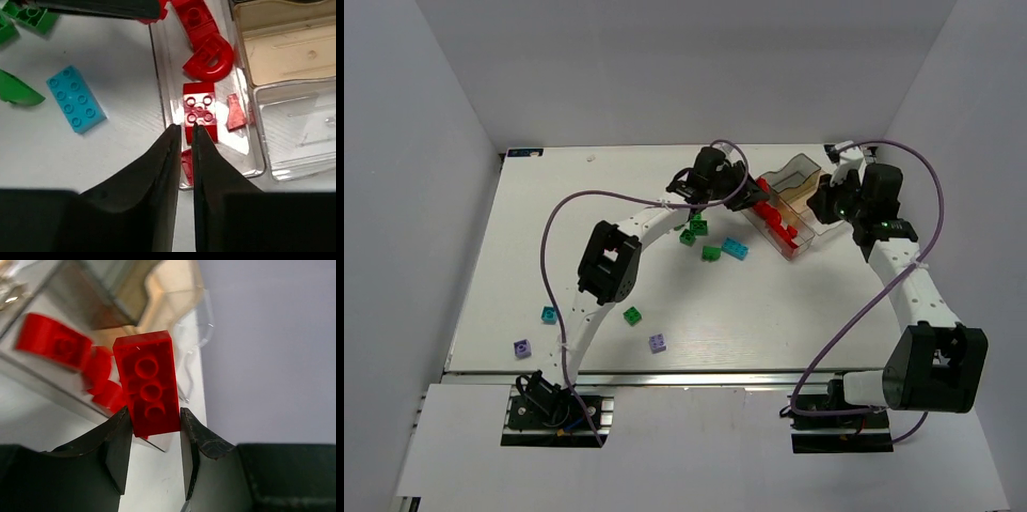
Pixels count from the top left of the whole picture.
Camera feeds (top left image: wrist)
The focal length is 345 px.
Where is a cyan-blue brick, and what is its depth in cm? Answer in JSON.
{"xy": [75, 98], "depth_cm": 34.3}
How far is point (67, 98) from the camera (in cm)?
34.3
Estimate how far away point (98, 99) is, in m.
0.362
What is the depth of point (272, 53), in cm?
36.3
